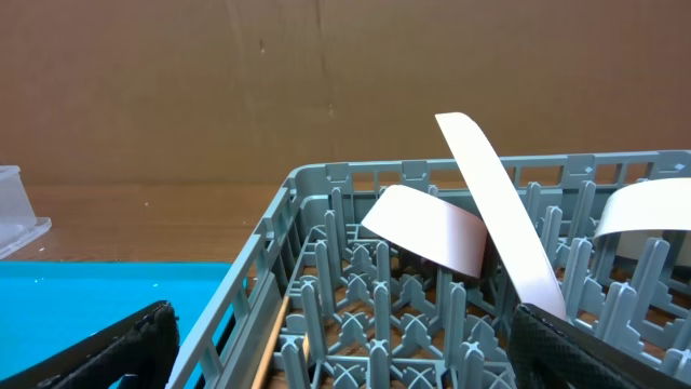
<question>Do you need to move left to be aligned with the grey dish rack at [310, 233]?</question>
<answer>yep</answer>
